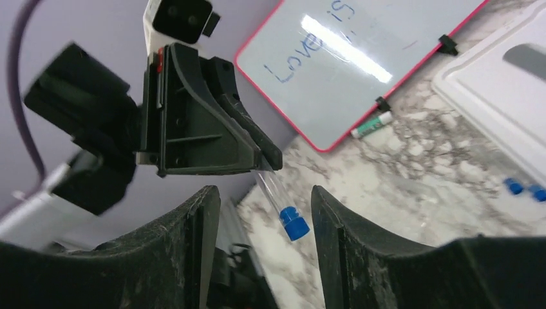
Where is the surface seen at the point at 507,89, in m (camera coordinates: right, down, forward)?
(0.331, -0.095, 0.393)

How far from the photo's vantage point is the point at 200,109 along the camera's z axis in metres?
0.202

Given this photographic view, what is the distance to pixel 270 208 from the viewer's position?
642mm

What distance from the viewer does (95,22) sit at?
522 millimetres

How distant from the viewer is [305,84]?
58.4cm

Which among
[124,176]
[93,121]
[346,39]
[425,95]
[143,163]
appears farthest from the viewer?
[346,39]

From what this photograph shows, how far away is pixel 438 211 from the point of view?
0.387 metres

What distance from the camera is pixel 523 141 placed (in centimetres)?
34.9

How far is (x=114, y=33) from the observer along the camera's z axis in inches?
21.25

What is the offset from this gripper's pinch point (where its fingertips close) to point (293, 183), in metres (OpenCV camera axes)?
(0.049, 0.042, 0.483)

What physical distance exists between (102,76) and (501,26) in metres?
0.601

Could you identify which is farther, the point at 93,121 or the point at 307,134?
the point at 307,134

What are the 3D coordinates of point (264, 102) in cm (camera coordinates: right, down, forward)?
(-2.4, -13.5, 69.7)

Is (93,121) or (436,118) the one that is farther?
(436,118)

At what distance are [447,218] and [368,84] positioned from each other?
0.944 ft

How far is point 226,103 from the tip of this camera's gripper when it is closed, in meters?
0.094

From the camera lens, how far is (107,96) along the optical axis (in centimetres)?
24.9

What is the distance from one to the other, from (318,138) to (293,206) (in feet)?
1.427

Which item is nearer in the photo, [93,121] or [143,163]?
[143,163]

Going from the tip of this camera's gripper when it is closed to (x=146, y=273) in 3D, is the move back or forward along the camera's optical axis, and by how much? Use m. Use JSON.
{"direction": "back", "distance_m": 0.085}

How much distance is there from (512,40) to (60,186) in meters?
0.641

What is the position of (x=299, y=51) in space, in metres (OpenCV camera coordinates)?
(0.051, -0.219, 0.583)

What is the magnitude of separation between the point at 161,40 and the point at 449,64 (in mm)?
480

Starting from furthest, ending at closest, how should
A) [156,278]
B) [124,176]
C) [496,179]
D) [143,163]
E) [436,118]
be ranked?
[436,118] → [496,179] → [124,176] → [143,163] → [156,278]

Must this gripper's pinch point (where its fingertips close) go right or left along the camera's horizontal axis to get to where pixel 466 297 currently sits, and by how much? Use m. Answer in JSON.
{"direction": "right", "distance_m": 0.028}

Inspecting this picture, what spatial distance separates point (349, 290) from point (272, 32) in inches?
23.75

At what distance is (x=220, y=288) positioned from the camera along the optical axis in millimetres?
462
